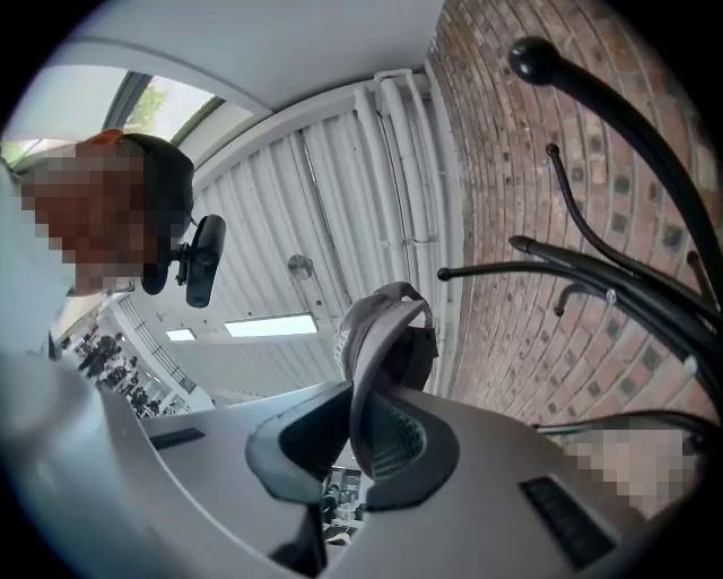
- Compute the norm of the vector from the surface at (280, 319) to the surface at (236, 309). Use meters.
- About 1.179 m apart.
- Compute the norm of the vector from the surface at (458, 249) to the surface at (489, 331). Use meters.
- About 0.593 m apart.
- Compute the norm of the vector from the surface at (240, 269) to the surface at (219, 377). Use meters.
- About 3.519 m apart.
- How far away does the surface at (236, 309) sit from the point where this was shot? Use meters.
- It's 2.148 m away.
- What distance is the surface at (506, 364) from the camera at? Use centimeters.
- Close to 63.9 cm.
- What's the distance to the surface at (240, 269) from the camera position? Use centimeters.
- Looks like 182.9 cm.
